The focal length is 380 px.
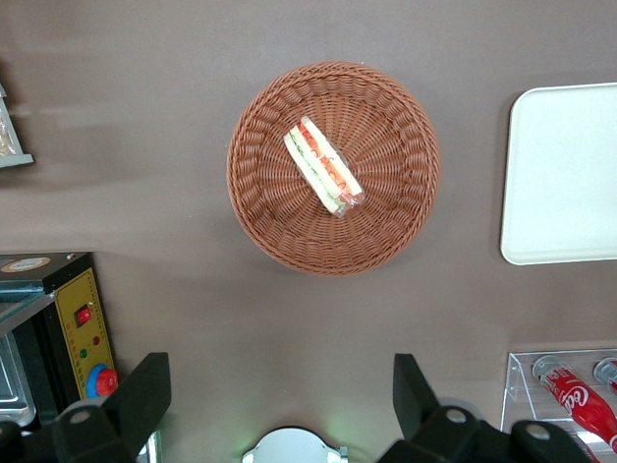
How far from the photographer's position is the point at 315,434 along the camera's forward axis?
700 mm

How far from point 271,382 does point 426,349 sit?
283 millimetres

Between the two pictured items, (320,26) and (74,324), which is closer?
(320,26)

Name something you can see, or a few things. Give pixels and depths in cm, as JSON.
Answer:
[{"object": "tray", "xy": [566, 183], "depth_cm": 57.2}, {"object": "sandwich", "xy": [323, 167], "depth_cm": 48.3}, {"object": "basket", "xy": [261, 212], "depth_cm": 57.2}]

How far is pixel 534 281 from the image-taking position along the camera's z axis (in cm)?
61.9

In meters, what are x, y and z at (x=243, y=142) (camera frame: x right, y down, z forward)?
(-0.089, -0.121, 0.521)

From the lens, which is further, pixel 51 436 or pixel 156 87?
pixel 156 87

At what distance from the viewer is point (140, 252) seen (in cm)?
62.2

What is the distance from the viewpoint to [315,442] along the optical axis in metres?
0.679

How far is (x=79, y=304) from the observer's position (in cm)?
57.7

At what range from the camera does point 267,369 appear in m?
0.678

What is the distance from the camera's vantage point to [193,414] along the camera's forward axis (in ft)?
2.325

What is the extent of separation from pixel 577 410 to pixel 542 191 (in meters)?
0.340

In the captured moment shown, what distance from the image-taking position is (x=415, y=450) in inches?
3.32

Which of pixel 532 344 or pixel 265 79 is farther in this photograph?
pixel 532 344

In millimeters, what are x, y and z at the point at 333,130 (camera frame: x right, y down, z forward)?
(35, -143, 541)

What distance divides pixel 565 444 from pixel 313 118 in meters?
0.502

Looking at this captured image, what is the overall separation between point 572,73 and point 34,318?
807 mm
